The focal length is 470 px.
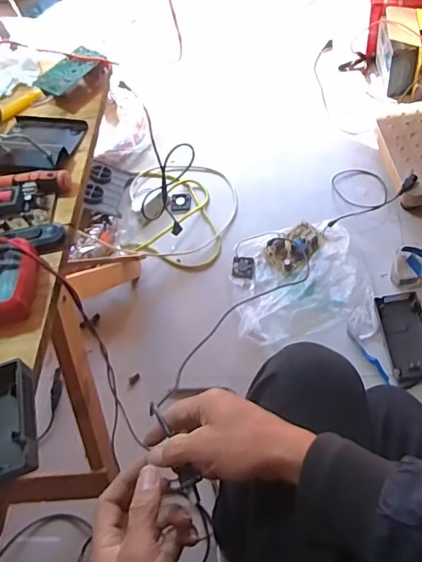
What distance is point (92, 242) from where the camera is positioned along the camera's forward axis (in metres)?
1.180

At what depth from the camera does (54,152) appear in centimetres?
63.6

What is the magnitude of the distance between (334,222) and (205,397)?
749 mm

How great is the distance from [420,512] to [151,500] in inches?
8.35

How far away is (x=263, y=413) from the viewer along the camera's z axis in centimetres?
45.2

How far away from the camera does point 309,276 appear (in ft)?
3.539

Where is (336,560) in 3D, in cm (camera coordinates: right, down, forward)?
(11.2, 23.7, 42.6)

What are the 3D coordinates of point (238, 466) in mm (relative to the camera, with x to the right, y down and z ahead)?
(28, 155, 428)

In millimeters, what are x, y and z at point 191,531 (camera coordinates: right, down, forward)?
(-11, 215, 456)

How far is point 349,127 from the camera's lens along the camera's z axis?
1249mm

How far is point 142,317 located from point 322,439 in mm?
766

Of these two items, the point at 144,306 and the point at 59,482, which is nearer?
the point at 59,482

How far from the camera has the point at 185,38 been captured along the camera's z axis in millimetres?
1532

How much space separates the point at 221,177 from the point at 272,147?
6.87 inches

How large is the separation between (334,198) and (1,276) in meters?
0.849

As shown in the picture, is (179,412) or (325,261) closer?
(179,412)

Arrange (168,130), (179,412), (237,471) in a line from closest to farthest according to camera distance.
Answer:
(237,471) → (179,412) → (168,130)

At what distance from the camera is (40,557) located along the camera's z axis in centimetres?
95.6

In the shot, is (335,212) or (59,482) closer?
(59,482)

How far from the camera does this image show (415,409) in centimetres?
63.5

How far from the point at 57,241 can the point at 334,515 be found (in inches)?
16.14

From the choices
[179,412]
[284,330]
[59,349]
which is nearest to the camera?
[179,412]

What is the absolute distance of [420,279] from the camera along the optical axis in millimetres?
1020
